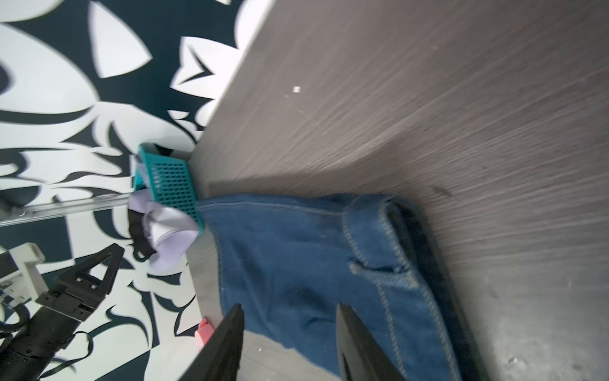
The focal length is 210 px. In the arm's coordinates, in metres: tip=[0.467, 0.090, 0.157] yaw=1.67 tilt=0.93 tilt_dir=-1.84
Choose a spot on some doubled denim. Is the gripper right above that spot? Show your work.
Doubled denim: at (307, 254)
Going straight down, the gripper lands at: (385, 254)
Offset right in the picture ≈ -0.101 m
Offset up in the picture ≈ -0.043 m
Picture right, in the arm's axes = (cos(yaw), sin(yaw)) = (cos(1.67), sin(1.67)) = (-0.099, 0.995)
Picture up, in the arm's axes = (-sin(yaw), cos(yaw)) = (-0.995, -0.099)
Move = offset right × picture right + offset up × picture up = -0.101 × (-0.099, 0.995) + (-0.043) × (-0.995, -0.099) = (0.053, -0.096) m
Goal = tip + move = (0.467, 0.090) + (0.053, -0.096) = (0.520, -0.006) m
Distance to move = √(0.053² + (-0.096)²) = 0.110 m
Lined up (within 0.02 m)? 0.110 ≥ 0.02, so no
